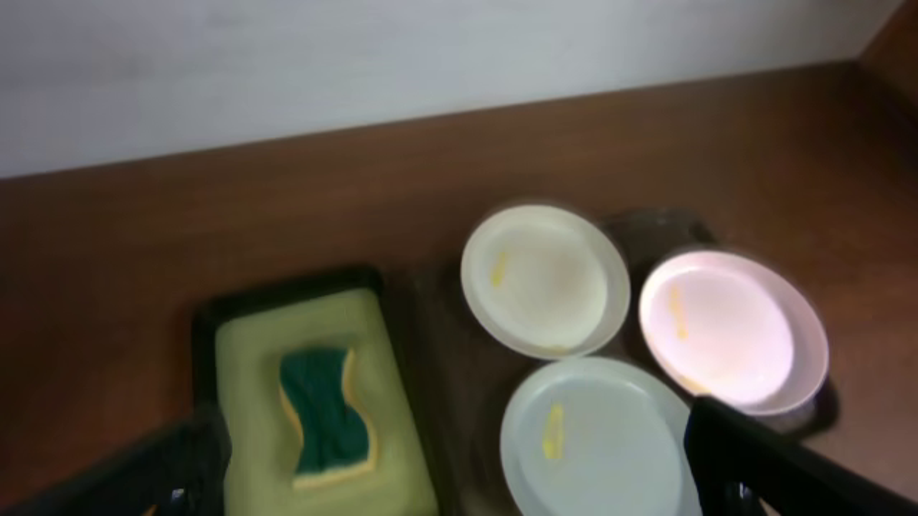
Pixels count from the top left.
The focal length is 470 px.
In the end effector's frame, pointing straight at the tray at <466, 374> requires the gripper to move down.
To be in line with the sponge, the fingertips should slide 112mm left.
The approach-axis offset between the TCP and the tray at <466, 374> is 299mm.
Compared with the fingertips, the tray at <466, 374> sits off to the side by 7mm right.
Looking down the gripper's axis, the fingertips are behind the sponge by 228mm.
